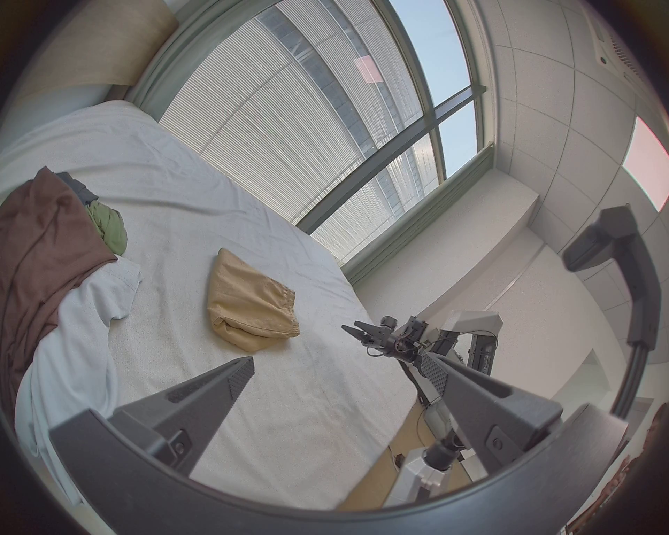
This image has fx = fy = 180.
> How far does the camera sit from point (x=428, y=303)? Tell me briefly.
Its depth is about 1.89 metres.
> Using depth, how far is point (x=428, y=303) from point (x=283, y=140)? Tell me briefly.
My estimate is 2.07 metres.
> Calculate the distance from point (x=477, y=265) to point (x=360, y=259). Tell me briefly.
Close to 1.41 metres.
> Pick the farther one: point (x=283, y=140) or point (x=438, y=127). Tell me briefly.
Point (x=438, y=127) is the farther one.
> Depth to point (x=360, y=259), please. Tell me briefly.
Approximately 1.98 metres.
